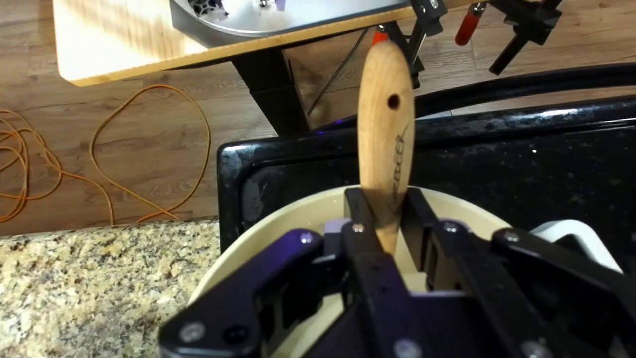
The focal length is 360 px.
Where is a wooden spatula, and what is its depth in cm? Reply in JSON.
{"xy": [385, 101], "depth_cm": 14.9}
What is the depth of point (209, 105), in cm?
134.9
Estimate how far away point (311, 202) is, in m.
0.212
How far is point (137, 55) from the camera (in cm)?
39.5
